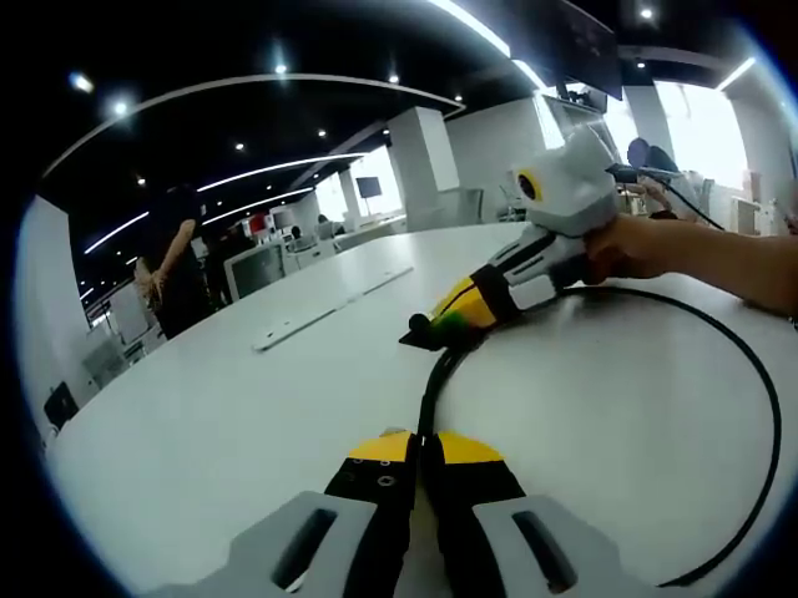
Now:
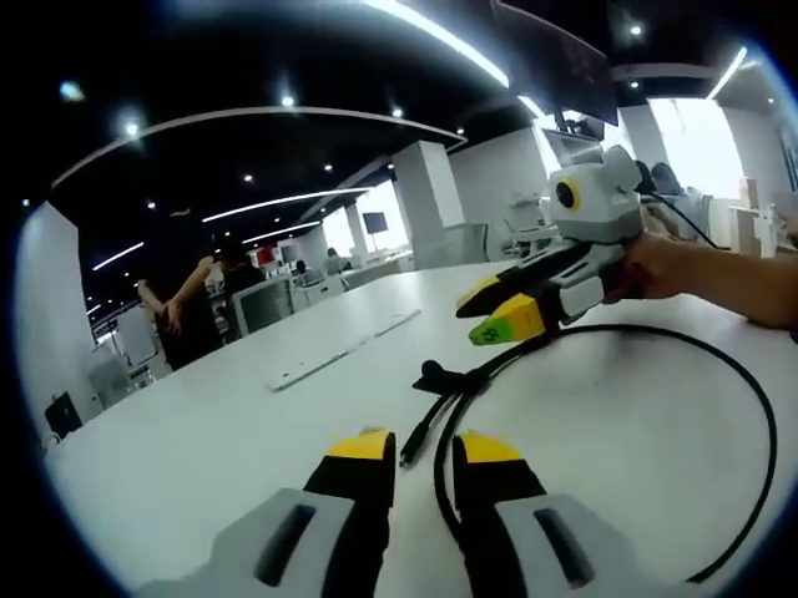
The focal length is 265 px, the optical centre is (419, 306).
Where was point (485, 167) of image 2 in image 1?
[482, 134]
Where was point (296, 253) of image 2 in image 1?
[288, 219]
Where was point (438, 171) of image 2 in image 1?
[434, 137]
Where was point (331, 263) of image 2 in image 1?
[323, 228]
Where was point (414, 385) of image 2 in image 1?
[401, 340]
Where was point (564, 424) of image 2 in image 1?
[559, 382]
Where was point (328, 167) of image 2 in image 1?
[322, 133]
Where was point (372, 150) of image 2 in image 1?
[367, 115]
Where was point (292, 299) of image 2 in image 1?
[283, 264]
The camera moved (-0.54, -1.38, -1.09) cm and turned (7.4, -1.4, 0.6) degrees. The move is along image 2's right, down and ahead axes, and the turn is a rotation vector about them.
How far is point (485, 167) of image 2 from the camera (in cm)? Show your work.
In image 1: (482, 134)
Lens distortion: too large to triangulate
Depth by eye ~ 445.6 cm
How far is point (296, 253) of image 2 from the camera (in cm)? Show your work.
In image 1: (288, 219)
Lens distortion: too large to triangulate
Depth by eye ~ 580.6 cm
